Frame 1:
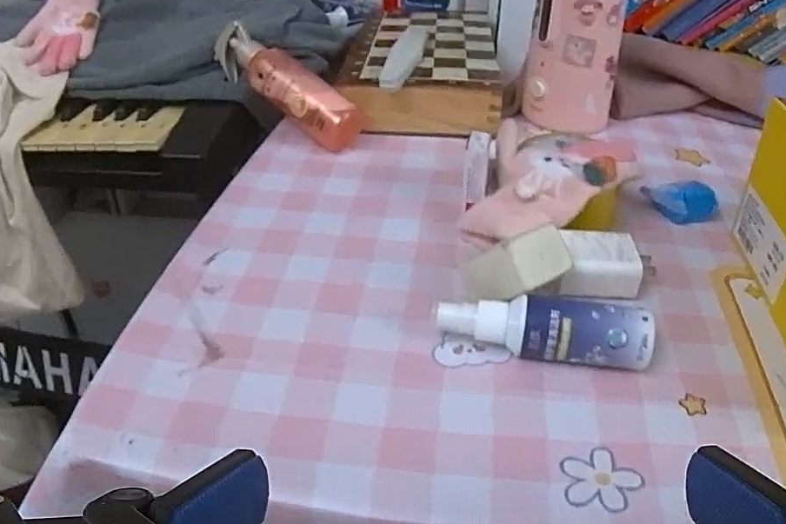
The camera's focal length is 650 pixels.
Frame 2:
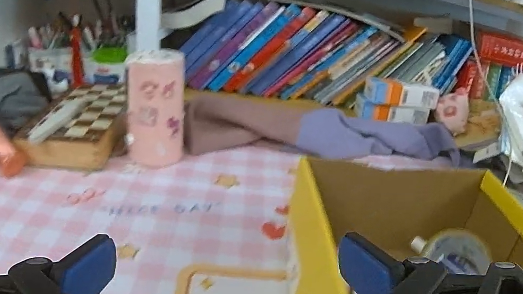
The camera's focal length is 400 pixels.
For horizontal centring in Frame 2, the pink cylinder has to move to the right.
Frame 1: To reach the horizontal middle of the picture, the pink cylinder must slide left.
